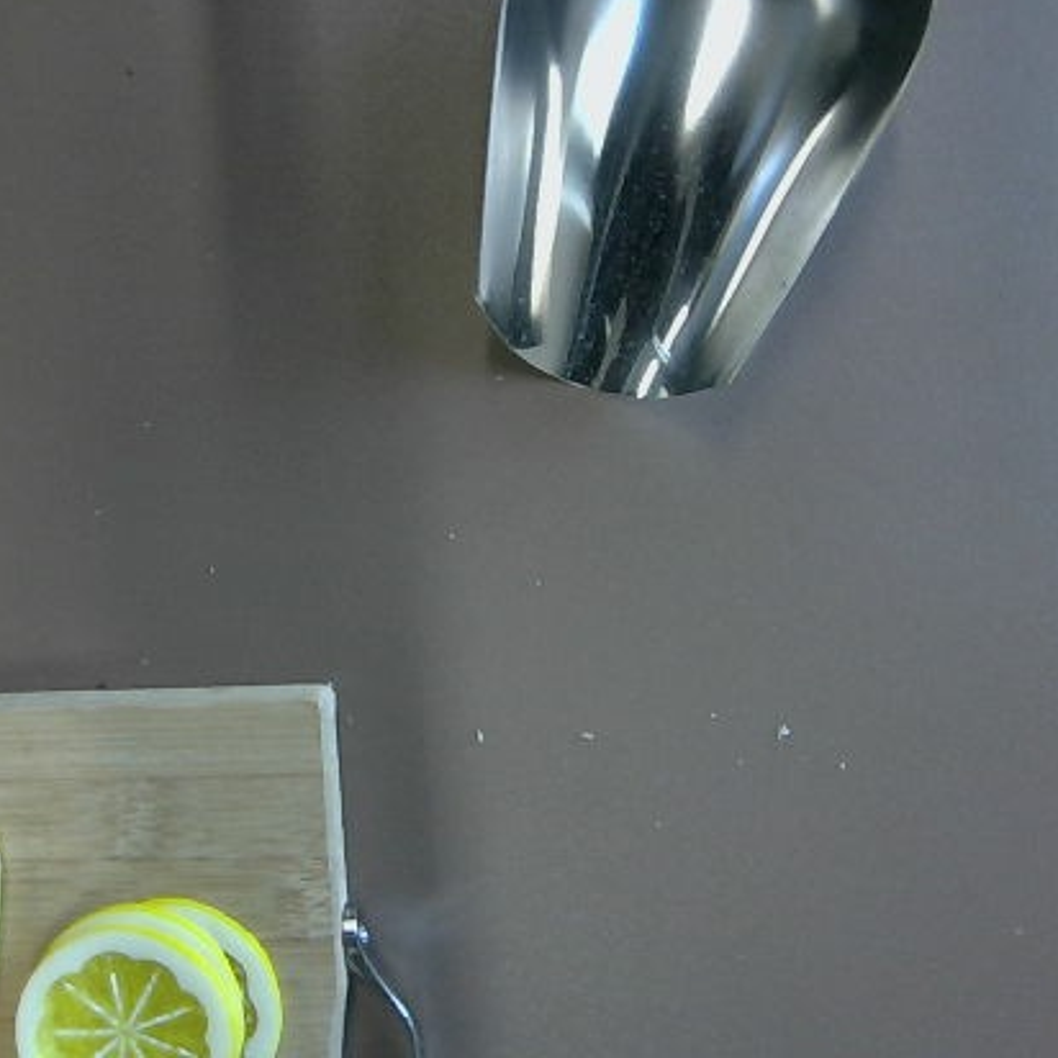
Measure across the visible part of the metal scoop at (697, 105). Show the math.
Actual size ≈ 9.2 cm
Endpoints: (493, 87), (885, 122)
Size in the image = √((885 - 493)² + (122 - 87)²) = 394 px
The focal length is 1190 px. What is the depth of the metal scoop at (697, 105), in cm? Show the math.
Depth = focal length · actual size / size in the image = 1190 · 9.2 / 394 = 27.8 cm
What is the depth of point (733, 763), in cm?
32.1
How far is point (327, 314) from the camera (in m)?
0.326
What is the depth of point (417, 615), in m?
0.327
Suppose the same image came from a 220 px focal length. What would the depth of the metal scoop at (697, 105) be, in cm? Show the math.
Depth = focal length · actual size / size in the image = 220 · 9.2 / 394 = 5.1 cm
